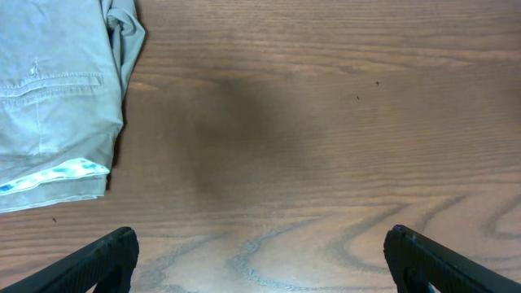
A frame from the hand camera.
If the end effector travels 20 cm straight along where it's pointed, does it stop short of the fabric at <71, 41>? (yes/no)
Yes.
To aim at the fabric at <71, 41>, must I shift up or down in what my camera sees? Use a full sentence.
In the wrist camera image, pointing straight at the fabric at <71, 41> requires the gripper to move up.
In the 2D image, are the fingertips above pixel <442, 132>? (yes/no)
No.
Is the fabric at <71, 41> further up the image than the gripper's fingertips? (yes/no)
Yes.
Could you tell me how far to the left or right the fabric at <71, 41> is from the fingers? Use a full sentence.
The horizontal offset in the image from the tool tip to the fabric at <71, 41> is 21.5 cm left.
